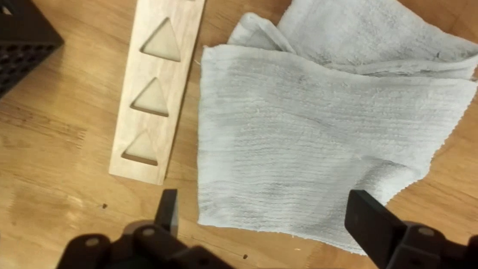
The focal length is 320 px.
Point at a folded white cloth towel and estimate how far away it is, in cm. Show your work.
Location: (310, 124)
Edge pixels: (200, 94), (445, 140)
Size in pixels = sqrt((445 - 200)^2 + (140 - 94)^2) = 249 px
True size: about 21.4 cm
Distance = focal length * true size / size in pixels = 320 * 21.4 / 249 = 27.5 cm
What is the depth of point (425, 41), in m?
0.262
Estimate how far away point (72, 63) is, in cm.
28.6
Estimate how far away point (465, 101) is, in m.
0.263
